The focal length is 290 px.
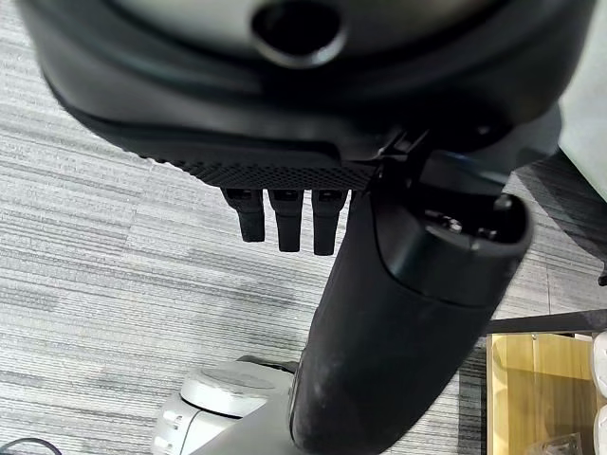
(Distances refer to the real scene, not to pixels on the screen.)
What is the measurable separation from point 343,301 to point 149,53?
0.063 meters

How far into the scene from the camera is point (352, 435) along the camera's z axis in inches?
3.49

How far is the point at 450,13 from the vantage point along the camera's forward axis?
3.9 cm

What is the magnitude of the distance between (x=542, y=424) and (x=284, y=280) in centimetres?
49.0

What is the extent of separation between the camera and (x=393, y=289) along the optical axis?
6.3cm

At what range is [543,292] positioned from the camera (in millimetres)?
653

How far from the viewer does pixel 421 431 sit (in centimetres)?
54.5

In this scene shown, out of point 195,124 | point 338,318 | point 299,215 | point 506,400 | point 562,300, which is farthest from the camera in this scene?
point 562,300

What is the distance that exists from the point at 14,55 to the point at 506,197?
87.9cm

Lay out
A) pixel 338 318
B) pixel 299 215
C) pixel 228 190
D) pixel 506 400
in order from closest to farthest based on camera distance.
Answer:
pixel 338 318 → pixel 228 190 → pixel 299 215 → pixel 506 400

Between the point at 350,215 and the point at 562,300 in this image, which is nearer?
the point at 350,215

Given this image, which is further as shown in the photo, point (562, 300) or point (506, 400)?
point (562, 300)

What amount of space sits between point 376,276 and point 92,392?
0.620 metres

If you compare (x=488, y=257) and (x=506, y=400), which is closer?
(x=488, y=257)

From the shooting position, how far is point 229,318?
53.0 centimetres

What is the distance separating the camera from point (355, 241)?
0.236 feet

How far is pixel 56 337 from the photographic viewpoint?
485 mm

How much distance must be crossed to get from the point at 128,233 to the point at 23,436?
0.363 meters

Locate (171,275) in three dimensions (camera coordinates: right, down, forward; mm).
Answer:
(-269, 68, 528)

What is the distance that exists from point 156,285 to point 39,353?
0.209m

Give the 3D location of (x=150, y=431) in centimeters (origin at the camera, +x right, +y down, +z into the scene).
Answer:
(-28.0, 32.3, 47.9)

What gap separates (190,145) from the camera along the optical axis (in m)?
0.061

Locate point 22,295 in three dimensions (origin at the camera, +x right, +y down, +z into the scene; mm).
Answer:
(-506, 98, 487)
